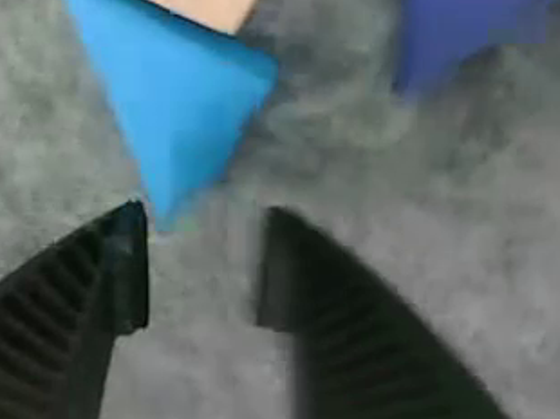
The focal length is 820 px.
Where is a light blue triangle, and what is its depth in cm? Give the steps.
Pixel: (172, 93)
Edge pixels: (106, 98), (241, 41)
Size in pixels = √((241 - 106)² + (98 - 41)²) = 147 px
Actual size ≈ 2.3 cm
Depth = focal length · actual size / size in pixels = 820 · 2.3 / 147 = 12.8 cm
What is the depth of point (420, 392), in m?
0.090
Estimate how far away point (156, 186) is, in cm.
13.5
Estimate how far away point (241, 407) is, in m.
0.175
